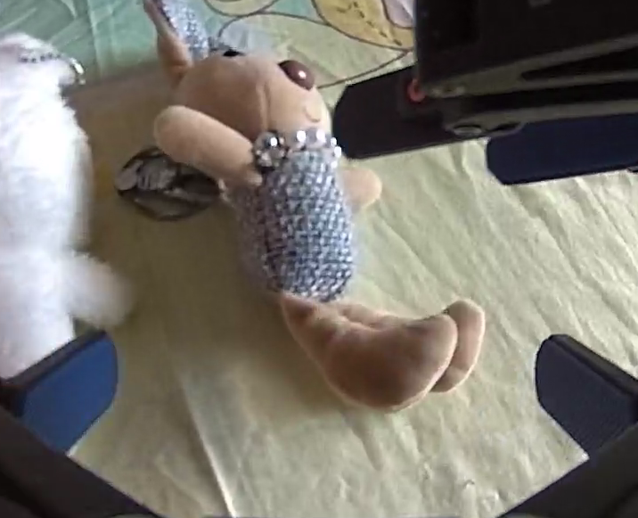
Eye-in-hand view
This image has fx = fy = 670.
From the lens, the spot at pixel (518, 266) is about 24.4 cm away.
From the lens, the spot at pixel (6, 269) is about 18.0 cm away.
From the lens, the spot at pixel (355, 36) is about 30.5 cm away.
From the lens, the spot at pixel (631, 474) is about 7.2 cm away.
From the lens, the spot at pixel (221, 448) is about 20.3 cm away.
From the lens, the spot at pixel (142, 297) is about 22.8 cm away.
